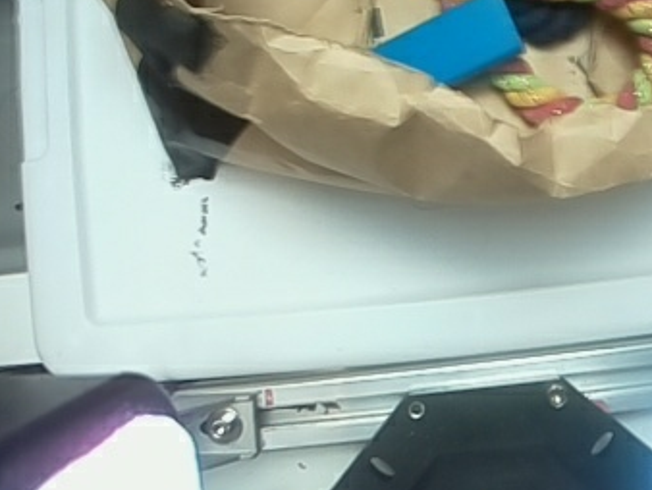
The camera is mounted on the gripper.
From where the picture was taken, the blue block @ (452, 39) is about 264 mm away.
The distance of the blue block @ (452, 39) from the point at (616, 307) is about 140 mm.
The photo places the point at (595, 83) at a depth of 273 mm.
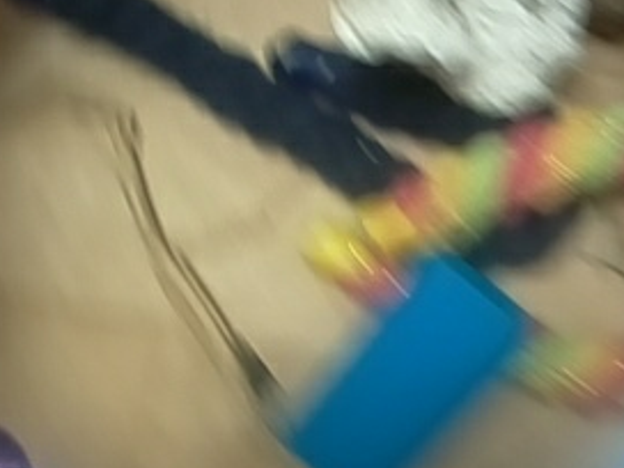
From where the picture was taken, the blue block @ (409, 384) is about 180 mm away.
The distance of the blue block @ (409, 384) from the point at (200, 168) is about 78 mm.
The photo places the point at (69, 152) at a depth of 205 mm.
